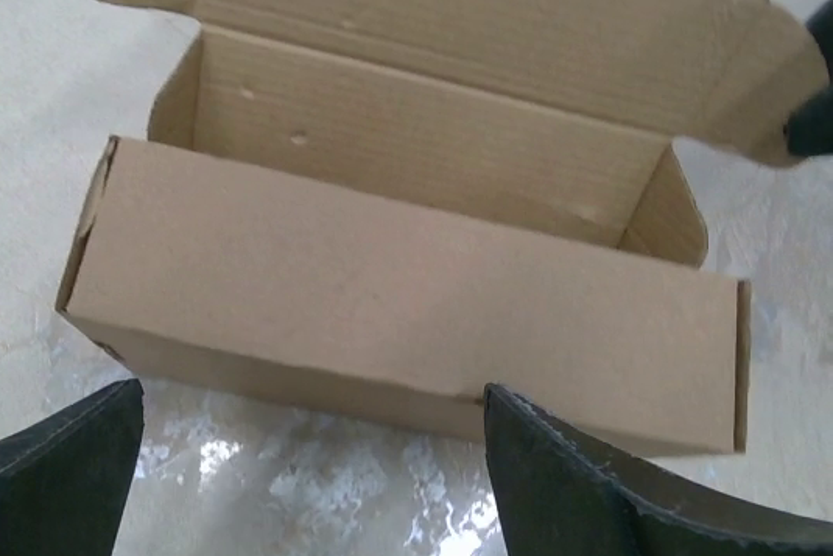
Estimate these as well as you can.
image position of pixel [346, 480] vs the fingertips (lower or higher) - Lower
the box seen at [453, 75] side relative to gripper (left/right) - Right
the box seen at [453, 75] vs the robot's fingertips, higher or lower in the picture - Higher
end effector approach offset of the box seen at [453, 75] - 4 in
